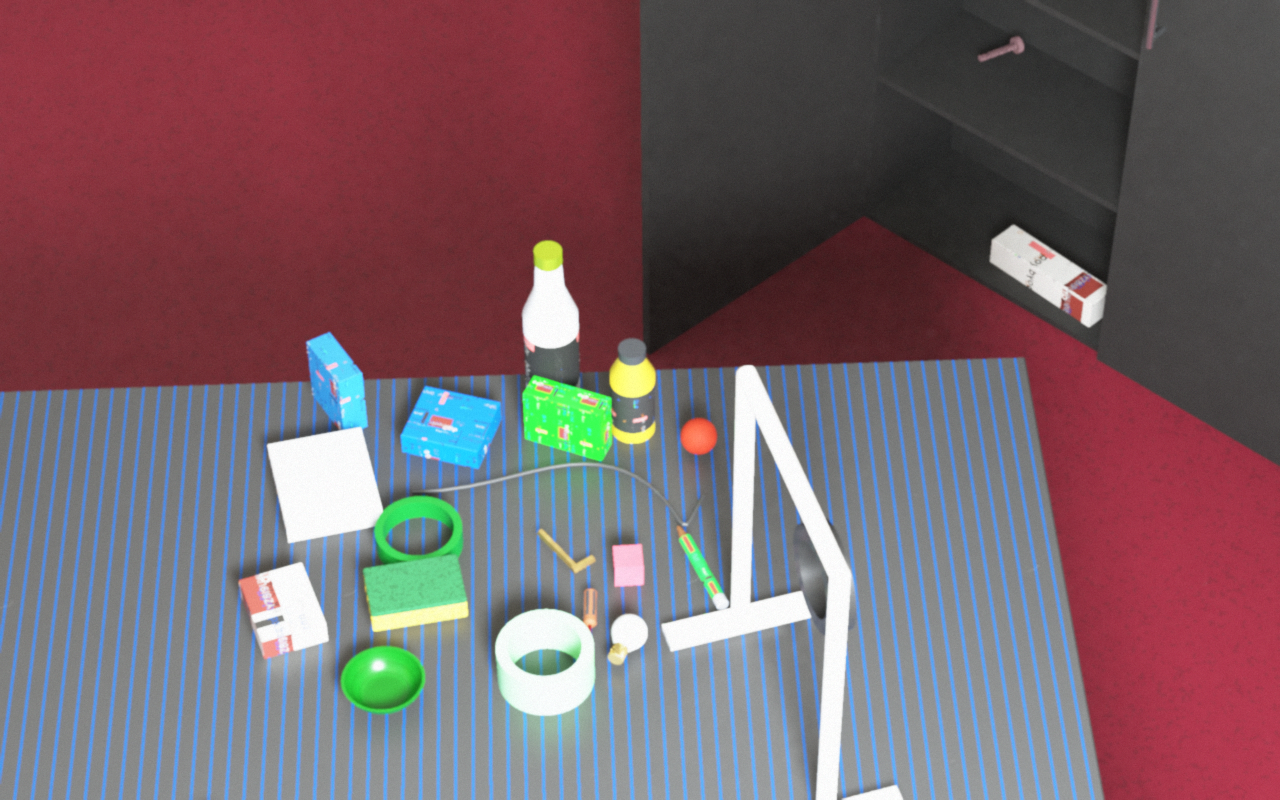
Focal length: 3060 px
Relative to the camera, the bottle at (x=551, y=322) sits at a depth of 3.3m.
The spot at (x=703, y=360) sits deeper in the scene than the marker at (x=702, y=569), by 1.1m.
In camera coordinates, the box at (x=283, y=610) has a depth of 3.2m.
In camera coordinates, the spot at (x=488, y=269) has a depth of 4.5m.
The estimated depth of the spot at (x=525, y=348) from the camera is 3.3m.
